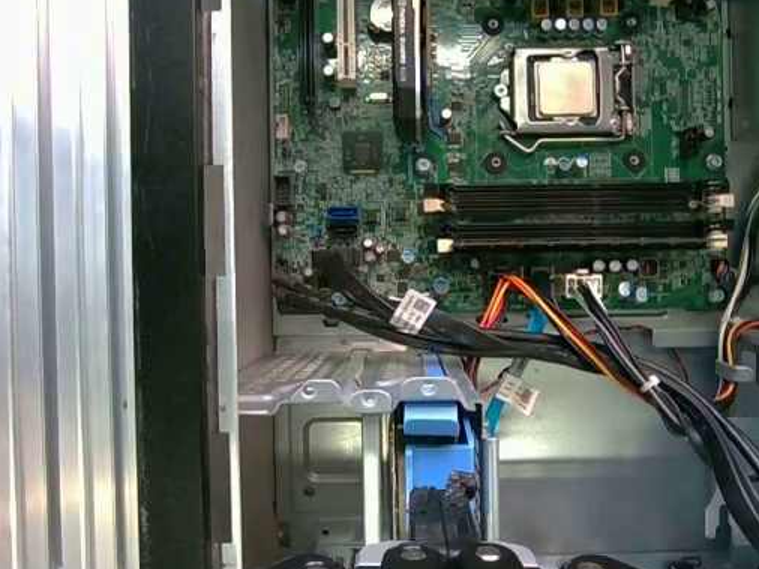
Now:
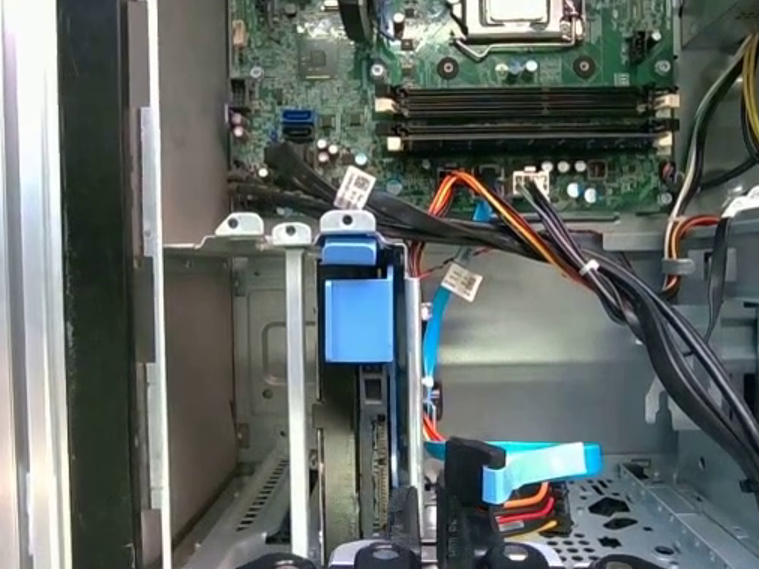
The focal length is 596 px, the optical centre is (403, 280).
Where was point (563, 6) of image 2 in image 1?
[613, 101]
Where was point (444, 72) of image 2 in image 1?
[492, 167]
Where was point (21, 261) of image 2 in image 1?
[56, 354]
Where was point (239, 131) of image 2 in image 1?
[283, 229]
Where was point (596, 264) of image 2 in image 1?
[656, 380]
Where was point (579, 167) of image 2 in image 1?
[631, 266]
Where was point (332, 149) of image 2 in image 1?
[379, 248]
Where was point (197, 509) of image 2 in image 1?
out of view
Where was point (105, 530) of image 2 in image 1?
out of view
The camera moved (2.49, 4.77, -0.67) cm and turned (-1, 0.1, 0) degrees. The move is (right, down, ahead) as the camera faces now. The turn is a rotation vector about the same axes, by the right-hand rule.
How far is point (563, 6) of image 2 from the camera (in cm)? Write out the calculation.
In image 1: (613, 101)
Lens distortion: small
Corrected for the turn = (613, 101) rotated by (1, -0.1, 0) degrees = (613, 90)
Shift in y = 90 - 6 = 84 px
Pixels from centre = 90 - 280 = -190 px
Depth = (focal length · move down - pixels from centre · move ahead) / shift = (596 · 4.77 - (-190) · (-0.67)) / 84 = (2842.92 - 127.3) / 84 = 2715.62 / 84 = 32.3 cm
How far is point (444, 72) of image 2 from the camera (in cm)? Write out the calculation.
In image 1: (492, 167)
Lens distortion: small
Corrected for the turn = (492, 167) rotated by (1, -0.1, 0) degrees = (491, 156)
Shift in y = 156 - 72 = 84 px
Pixels from centre = 156 - 280 = -124 px
Depth = (focal length · move down - pixels from centre · move ahead) / shift = (596 · 4.77 - (-124) · (-0.67)) / 84 = (2842.92 - 83.08) / 84 = 2759.84 / 84 = 32.9 cm
